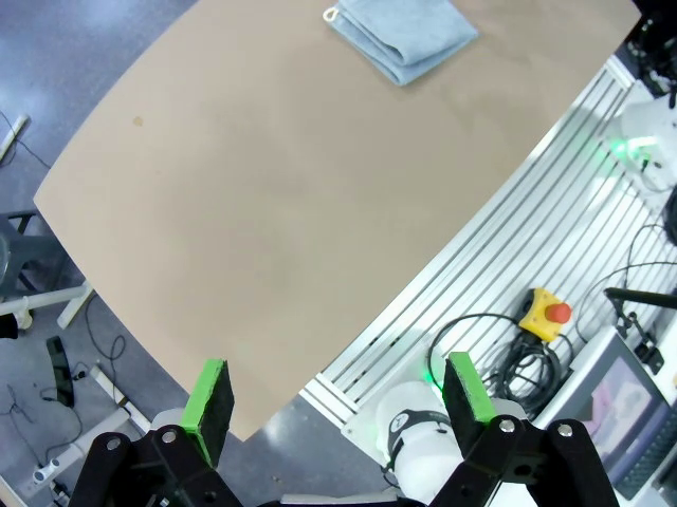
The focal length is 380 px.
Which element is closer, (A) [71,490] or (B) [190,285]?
(B) [190,285]

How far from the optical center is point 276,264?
0.56m

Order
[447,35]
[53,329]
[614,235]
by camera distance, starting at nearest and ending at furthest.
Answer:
1. [447,35]
2. [614,235]
3. [53,329]

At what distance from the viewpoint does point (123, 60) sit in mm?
1426

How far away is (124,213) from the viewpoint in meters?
0.56

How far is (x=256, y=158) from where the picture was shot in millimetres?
554

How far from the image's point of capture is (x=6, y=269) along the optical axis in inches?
42.11

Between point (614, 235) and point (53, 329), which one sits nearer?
point (614, 235)

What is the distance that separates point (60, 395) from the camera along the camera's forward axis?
1.46 meters

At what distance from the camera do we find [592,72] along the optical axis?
53.0 centimetres

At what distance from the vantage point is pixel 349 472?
4.829 feet

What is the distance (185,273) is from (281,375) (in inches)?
8.53

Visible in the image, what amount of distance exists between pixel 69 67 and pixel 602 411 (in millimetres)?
2460

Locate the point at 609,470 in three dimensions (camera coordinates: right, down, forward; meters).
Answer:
(0.640, 0.490, 0.635)

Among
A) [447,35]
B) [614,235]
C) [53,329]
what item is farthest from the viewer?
[53,329]

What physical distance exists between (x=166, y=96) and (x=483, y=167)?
0.52 m

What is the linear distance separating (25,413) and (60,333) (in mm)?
665

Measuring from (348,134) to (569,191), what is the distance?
47.9 centimetres

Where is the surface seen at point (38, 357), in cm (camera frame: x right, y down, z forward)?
(-151.0, 48.7, 148.9)

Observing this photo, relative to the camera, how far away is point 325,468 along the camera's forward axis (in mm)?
1475

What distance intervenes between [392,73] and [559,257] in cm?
48.0

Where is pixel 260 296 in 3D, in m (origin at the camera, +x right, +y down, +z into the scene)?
(-0.112, 0.052, 0.563)
